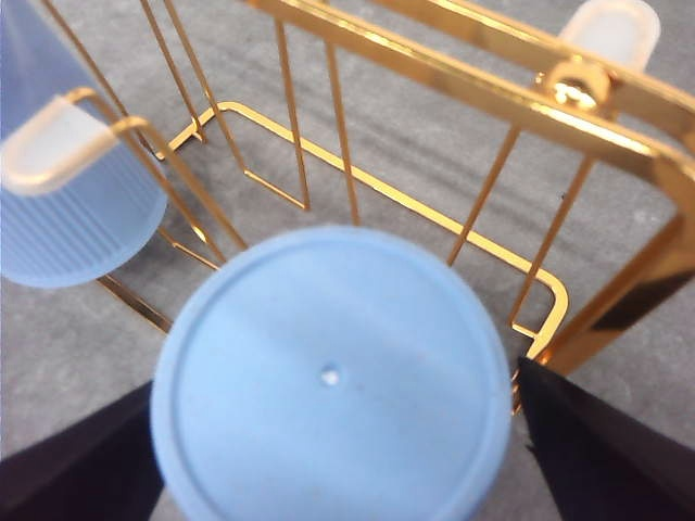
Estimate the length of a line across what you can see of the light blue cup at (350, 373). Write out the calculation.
Real span ≈ 6.0 cm
Opposite edges: (155, 373), (508, 373)
Span in the image = 508 - 155 = 353 px
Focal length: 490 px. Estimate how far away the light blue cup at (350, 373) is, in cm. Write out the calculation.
Distance = focal length × real span / span in the image = 490 × 6.0 / 353 = 8.3 cm
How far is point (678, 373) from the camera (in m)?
0.214
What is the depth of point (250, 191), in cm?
27.2
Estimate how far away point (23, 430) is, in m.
0.222
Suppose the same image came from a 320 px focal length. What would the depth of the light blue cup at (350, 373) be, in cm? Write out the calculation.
Distance = focal length × real span / span in the image = 320 × 6.0 / 353 = 5.4 cm
